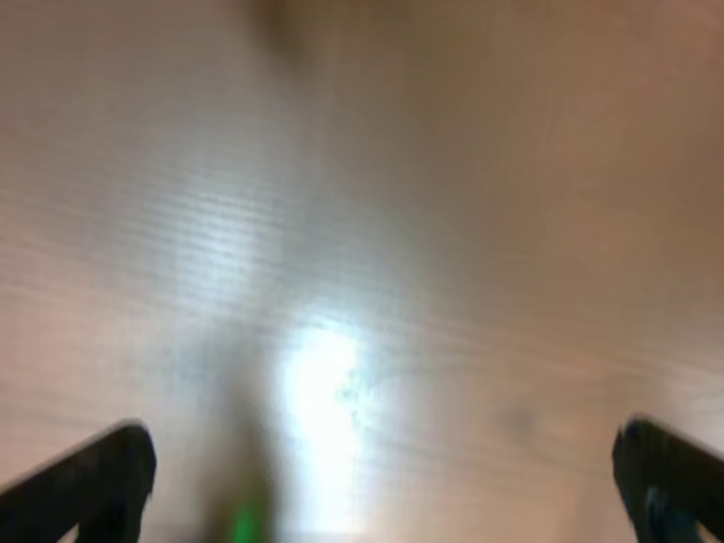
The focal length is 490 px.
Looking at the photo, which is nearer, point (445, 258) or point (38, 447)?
point (445, 258)

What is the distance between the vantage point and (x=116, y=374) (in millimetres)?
259

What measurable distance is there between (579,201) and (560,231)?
0.018 meters

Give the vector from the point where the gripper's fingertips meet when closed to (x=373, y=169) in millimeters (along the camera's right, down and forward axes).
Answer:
(2, -81, 131)

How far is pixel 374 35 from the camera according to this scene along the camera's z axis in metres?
0.203

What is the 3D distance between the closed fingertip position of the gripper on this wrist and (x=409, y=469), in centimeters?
23.5

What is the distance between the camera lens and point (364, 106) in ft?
0.702

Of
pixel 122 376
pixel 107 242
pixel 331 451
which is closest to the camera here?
pixel 107 242

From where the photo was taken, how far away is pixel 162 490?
296mm

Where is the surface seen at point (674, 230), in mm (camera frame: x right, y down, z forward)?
(169, -22, 255)

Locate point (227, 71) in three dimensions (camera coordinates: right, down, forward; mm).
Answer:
(-55, -82, 204)

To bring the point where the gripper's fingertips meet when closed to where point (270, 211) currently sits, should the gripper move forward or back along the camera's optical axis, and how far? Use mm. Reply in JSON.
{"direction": "forward", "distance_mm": 135}

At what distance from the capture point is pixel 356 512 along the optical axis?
322mm

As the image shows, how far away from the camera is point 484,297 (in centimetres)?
26.1

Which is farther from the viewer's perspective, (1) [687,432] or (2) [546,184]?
(1) [687,432]

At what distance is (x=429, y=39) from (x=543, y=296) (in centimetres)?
14.5

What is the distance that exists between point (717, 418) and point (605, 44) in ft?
0.870

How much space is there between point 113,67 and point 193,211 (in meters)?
0.065

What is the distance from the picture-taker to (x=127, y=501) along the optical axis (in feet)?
0.285

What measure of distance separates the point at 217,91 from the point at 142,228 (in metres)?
0.072

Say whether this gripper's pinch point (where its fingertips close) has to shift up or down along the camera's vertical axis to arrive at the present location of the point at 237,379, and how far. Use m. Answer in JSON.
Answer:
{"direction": "down", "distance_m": 0.024}

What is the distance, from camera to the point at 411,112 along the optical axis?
0.711 ft

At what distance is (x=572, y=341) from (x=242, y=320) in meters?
0.186

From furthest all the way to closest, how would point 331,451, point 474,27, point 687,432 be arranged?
point 687,432 → point 331,451 → point 474,27

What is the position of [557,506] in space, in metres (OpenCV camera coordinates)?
(0.140, 0.167, 0.340)

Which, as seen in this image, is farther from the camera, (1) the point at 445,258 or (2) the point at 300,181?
(1) the point at 445,258

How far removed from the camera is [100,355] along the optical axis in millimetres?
253
